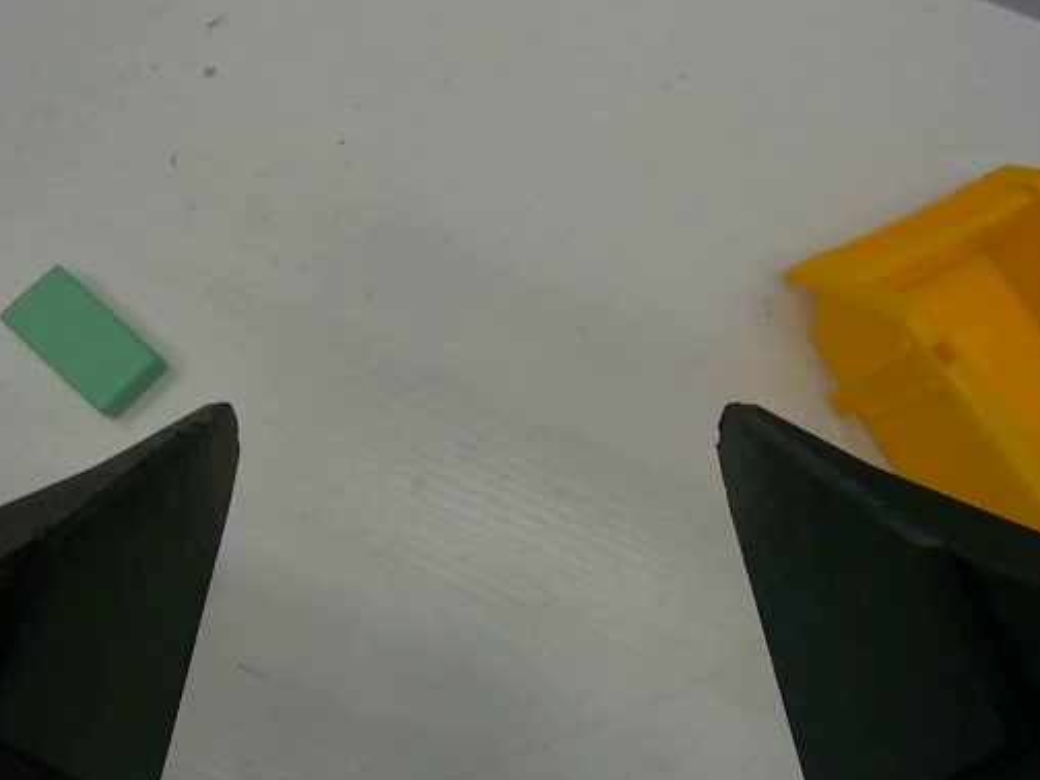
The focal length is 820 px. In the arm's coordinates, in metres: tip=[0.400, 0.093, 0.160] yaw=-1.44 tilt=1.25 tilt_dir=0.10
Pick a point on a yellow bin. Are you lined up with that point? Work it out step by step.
Yellow bin: at (975, 329)
Going straight down, the gripper lands at: (453, 517)
Error right in the picture ~ 0.227 m
Error up in the picture ~ 0.082 m
Picture right, in the arm's axes = (cos(yaw), sin(yaw)) = (cos(-1.44), sin(-1.44)) = (0.130, -0.991)
Picture up, in the arm's axes = (-sin(yaw), cos(yaw)) = (0.991, 0.130)
Move = error right * picture right + error up * picture up = 0.227 * (0.130, -0.991) + 0.082 * (0.991, 0.130) = (0.111, -0.214) m
Target = tip + move = (0.400, 0.093) + (0.111, -0.214) = (0.511, -0.121) m
Length of the move = sqrt(0.111**2 + (-0.214)**2) = 0.241 m
Lined up (within 0.02 m)? 0.241 >= 0.02, so no
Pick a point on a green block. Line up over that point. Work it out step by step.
Green block: at (67, 325)
Going straight down, the gripper lands at: (453, 517)
Error right in the picture ~ -0.149 m
Error up in the picture ~ 0.067 m
Picture right, in the arm's axes = (cos(yaw), sin(yaw)) = (cos(-1.44), sin(-1.44)) = (0.130, -0.991)
Picture up, in the arm's axes = (-sin(yaw), cos(yaw)) = (0.991, 0.130)
Move = error right * picture right + error up * picture up = -0.149 * (0.130, -0.991) + 0.067 * (0.991, 0.130) = (0.047, 0.156) m
Target = tip + move = (0.400, 0.093) + (0.047, 0.156) = (0.447, 0.249) m
Length of the move = sqrt(0.047**2 + 0.156**2) = 0.163 m
Lined up already (within 0.02 m)? 0.163 >= 0.02, so no
